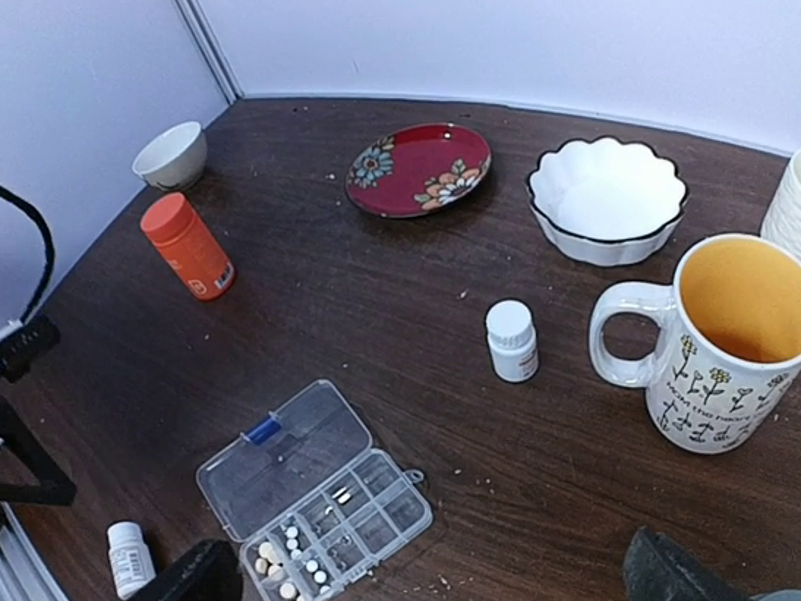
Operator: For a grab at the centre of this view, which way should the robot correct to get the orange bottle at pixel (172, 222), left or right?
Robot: left
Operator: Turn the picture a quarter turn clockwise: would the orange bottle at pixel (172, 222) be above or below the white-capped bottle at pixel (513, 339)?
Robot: above
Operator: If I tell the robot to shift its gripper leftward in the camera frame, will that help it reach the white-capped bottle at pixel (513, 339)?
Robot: no
